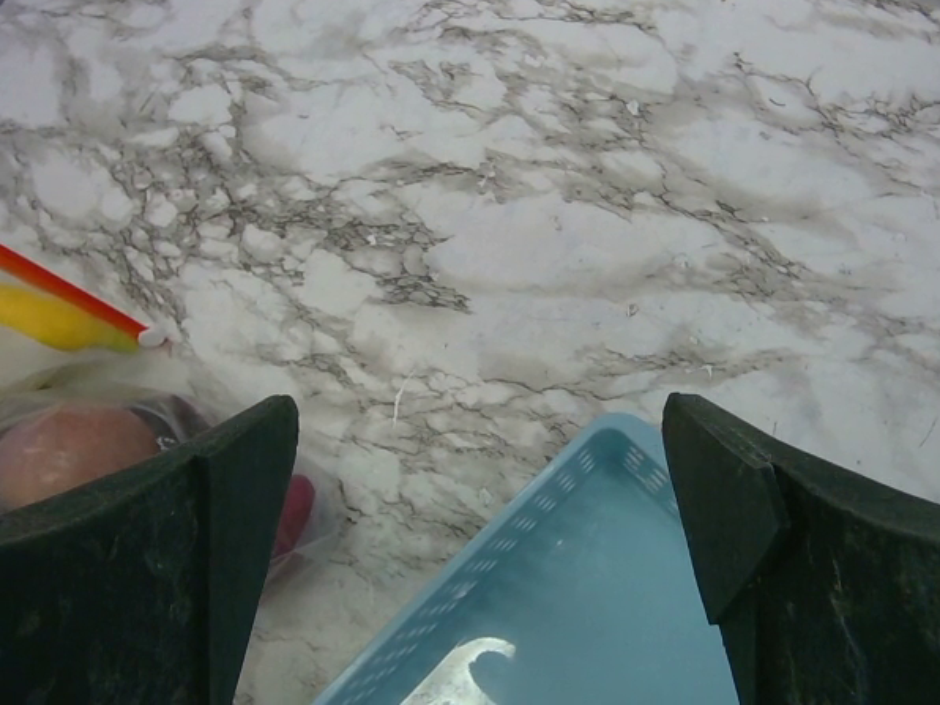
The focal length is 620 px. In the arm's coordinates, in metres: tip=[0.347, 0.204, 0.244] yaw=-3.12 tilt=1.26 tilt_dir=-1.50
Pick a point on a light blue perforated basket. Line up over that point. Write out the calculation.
Light blue perforated basket: pixel (576, 590)
Where the gripper would land: (537, 483)
Offset right in the picture ≈ 0.012 m
Offset up in the picture ≈ -0.047 m
Picture right, in the arm's axes = (cos(yaw), sin(yaw)) = (cos(-3.12), sin(-3.12)) = (-1.000, -0.022)
Picture up, in the arm's axes = (-sin(yaw), cos(yaw)) = (0.022, -1.000)
Move = offset right * picture right + offset up * picture up = 0.012 * (-1.000, -0.022) + (-0.047) * (0.022, -1.000) = (-0.013, 0.047) m
Goal = tip + move = (0.347, 0.204) + (-0.013, 0.047) = (0.334, 0.251) m
Distance to move = sqrt((-0.013)^2 + 0.047^2) = 0.049 m
Lined up to begin with (within 0.02 m)? 0.049 >= 0.02, so no
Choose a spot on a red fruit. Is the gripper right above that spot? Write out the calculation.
Red fruit: pixel (300, 499)
Where the gripper would land: (537, 483)
Offset right in the picture ≈ -0.136 m
Offset up in the picture ≈ 0.001 m
Picture right, in the arm's axes = (cos(yaw), sin(yaw)) = (cos(-3.12), sin(-3.12)) = (-1.000, -0.022)
Picture up, in the arm's axes = (-sin(yaw), cos(yaw)) = (0.022, -1.000)
Move = offset right * picture right + offset up * picture up = -0.136 * (-1.000, -0.022) + 0.001 * (0.022, -1.000) = (0.136, 0.002) m
Goal = tip + move = (0.347, 0.204) + (0.136, 0.002) = (0.483, 0.206) m
Distance to move = sqrt(0.136^2 + 0.002^2) = 0.136 m
Lined up (within 0.02 m)? 0.136 >= 0.02, so no
